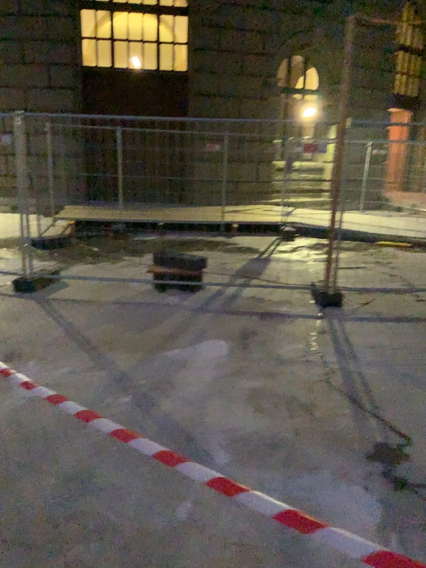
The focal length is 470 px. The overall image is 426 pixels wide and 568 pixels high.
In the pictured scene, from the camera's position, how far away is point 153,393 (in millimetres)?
3125

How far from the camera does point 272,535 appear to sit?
191 centimetres

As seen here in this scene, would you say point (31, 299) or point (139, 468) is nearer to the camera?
point (139, 468)

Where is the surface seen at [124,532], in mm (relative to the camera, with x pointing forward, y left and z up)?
(1940, 361, -1048)

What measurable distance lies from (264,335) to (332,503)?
2.17 meters

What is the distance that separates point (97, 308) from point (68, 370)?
4.74 ft

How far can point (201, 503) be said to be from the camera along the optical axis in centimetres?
216

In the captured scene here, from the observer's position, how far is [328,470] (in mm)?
2385

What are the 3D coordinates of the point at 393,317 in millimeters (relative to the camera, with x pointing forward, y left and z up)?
(4781, -1830, -401)

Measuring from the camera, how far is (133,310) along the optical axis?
4.77 meters

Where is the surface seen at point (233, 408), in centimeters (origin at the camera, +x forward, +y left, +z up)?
(298, -13, -82)

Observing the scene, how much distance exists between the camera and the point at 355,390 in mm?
3256

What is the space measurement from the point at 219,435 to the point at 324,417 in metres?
0.69

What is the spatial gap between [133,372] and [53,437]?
89 cm

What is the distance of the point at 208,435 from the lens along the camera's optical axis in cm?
267

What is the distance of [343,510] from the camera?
210 cm

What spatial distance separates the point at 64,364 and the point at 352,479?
7.07 feet

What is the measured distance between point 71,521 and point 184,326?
252 centimetres

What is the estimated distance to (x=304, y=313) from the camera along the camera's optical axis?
4848 millimetres
